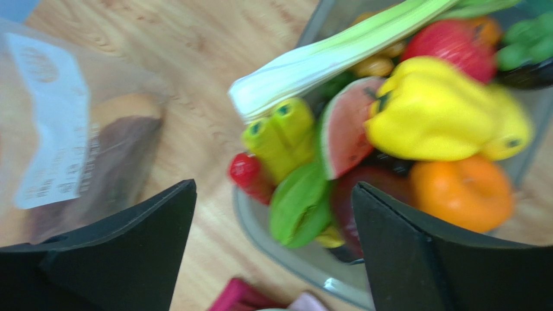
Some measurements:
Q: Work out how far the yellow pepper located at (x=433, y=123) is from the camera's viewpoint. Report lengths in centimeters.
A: 20.9 centimetres
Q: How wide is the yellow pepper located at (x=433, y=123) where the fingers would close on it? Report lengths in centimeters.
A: 9.4 centimetres
